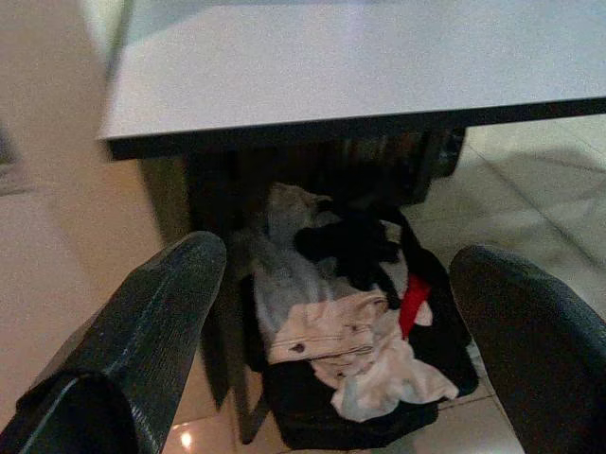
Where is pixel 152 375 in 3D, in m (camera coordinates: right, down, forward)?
(-0.027, 0.025, 0.066)

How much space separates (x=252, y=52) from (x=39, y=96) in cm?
16.9

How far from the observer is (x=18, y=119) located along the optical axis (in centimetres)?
30.7

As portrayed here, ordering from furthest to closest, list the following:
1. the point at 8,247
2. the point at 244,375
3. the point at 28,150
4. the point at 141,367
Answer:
1. the point at 244,375
2. the point at 8,247
3. the point at 28,150
4. the point at 141,367

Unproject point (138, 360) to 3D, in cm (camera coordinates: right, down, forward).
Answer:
(-2.7, 2.1, 6.2)

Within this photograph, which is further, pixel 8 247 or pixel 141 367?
pixel 8 247

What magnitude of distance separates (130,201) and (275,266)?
1.216 feet

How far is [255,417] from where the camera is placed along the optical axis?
2.405 feet

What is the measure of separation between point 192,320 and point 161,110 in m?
0.191

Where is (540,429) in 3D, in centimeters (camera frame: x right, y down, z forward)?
(4.3, 3.7, 7.2)

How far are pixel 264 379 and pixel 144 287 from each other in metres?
0.665

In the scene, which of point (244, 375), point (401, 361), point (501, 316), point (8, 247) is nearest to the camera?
point (501, 316)

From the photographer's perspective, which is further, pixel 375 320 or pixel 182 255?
pixel 375 320

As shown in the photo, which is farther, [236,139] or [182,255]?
[236,139]

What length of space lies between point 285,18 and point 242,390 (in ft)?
1.661

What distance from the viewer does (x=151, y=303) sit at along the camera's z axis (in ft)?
0.220

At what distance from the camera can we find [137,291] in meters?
0.070

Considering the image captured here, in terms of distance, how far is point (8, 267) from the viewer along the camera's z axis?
41.2cm

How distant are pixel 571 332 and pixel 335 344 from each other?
620 millimetres

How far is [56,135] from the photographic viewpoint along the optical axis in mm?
323

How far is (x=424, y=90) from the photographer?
10.72 inches

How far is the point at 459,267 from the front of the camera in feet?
0.337

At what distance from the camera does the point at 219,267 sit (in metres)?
0.103
